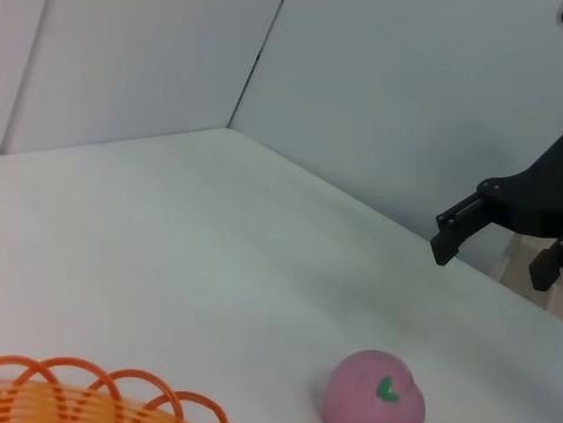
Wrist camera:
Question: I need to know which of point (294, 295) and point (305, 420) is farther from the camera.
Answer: point (294, 295)

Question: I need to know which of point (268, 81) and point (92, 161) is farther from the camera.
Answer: point (268, 81)

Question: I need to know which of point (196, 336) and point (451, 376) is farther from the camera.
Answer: point (451, 376)

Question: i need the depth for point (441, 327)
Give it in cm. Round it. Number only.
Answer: 68

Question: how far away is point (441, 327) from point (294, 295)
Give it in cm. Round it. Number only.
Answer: 16

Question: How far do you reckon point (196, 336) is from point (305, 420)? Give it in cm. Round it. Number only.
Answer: 9

